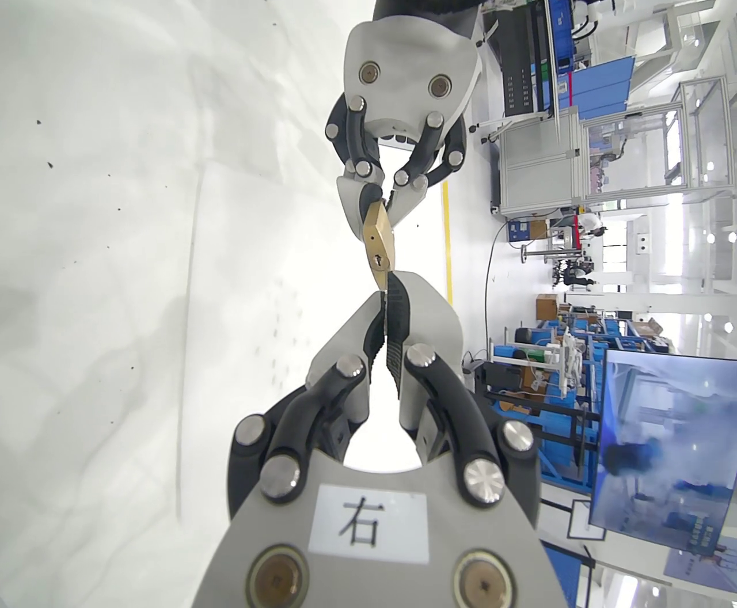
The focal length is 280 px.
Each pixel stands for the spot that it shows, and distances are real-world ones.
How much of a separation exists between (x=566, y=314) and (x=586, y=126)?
14.778ft

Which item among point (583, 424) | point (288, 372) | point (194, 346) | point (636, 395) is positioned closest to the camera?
point (194, 346)

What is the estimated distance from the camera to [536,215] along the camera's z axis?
3.21 m

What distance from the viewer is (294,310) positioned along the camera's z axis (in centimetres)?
29.1

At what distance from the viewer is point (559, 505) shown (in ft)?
7.43

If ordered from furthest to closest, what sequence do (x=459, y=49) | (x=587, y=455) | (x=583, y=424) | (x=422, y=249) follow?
(x=587, y=455)
(x=583, y=424)
(x=422, y=249)
(x=459, y=49)

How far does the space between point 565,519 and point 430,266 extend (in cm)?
340.5

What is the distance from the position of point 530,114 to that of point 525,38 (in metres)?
0.69

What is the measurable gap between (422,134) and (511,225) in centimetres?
406.0

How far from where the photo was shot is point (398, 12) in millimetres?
143

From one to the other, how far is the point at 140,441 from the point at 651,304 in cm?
761.9

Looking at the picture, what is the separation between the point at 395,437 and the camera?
1.427 ft

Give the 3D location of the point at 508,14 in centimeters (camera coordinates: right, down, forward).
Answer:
(125.4, -257.2, 233.2)

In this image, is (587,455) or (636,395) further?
(587,455)

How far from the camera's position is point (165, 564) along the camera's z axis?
7.80 inches

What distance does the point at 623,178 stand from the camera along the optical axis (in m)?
2.54

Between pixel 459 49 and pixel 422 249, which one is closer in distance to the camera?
pixel 459 49

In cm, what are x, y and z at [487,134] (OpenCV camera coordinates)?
(126.6, -171.4, 293.9)

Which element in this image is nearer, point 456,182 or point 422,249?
point 422,249

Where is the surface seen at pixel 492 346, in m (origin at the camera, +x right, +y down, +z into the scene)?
(1.356, 0.631, 3.063)

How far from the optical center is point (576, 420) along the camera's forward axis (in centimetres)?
200.7

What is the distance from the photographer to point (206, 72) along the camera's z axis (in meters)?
0.22

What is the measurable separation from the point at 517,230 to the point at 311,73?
13.018 feet
